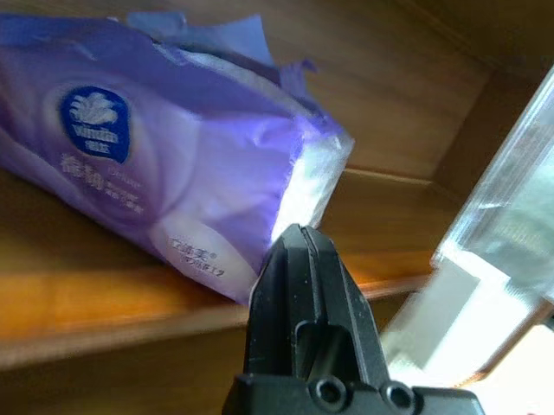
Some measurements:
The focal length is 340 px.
The distance between the camera and pixel (237,251) comes out to 10.1 cm.
Pixel (269,131) and pixel (239,257) are 3.8 cm apart.
Straight-line distance, pixel (380,351) to pixel (77,320): 9.0 cm.
